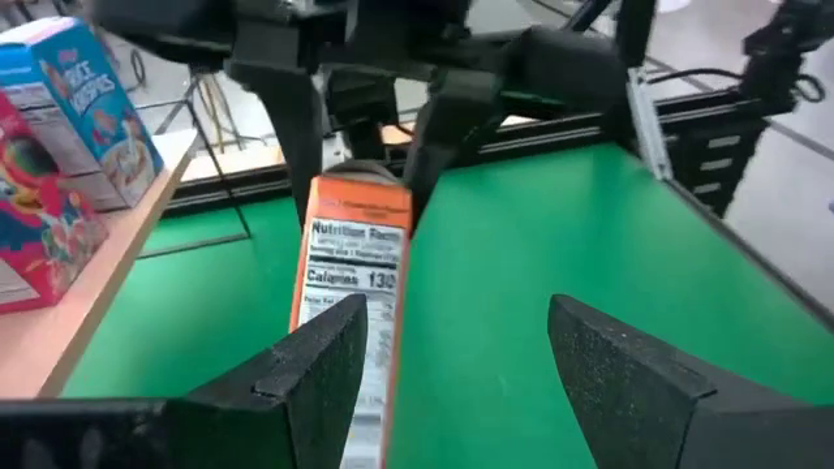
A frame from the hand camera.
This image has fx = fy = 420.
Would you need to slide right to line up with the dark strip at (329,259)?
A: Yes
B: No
B: No
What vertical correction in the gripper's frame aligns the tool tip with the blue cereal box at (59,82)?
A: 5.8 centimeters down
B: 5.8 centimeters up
B: 5.8 centimeters up
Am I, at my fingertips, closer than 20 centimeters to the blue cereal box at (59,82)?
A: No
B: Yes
A: No
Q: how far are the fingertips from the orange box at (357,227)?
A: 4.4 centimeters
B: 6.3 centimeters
B: 6.3 centimeters
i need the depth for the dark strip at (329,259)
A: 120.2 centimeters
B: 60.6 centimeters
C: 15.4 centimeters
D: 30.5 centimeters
C: 15.4 centimeters
